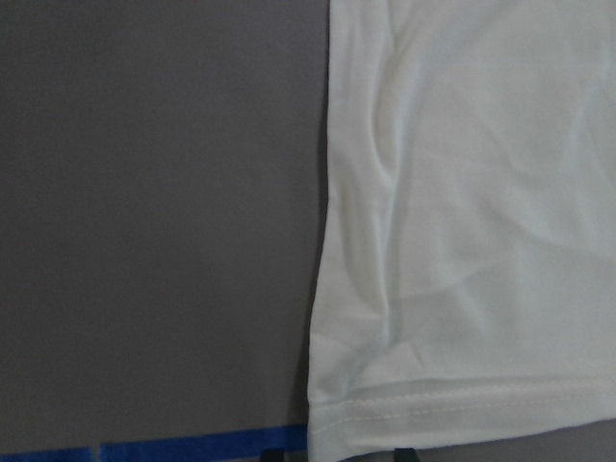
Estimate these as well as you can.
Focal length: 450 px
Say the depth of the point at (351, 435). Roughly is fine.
16 centimeters
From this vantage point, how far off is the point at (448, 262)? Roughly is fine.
16 centimeters
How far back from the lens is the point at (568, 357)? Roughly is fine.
18 centimeters
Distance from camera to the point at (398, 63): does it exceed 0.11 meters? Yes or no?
yes
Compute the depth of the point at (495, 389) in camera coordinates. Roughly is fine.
17 centimeters
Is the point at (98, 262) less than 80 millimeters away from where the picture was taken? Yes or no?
no
